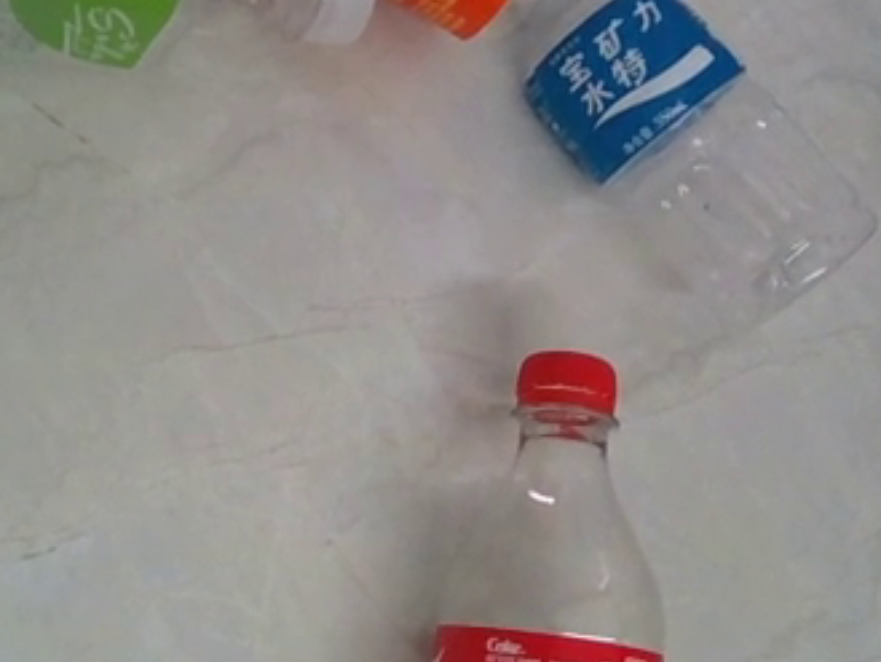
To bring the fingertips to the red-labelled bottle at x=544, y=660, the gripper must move 1 in to the right, 6 in down and 5 in forward.
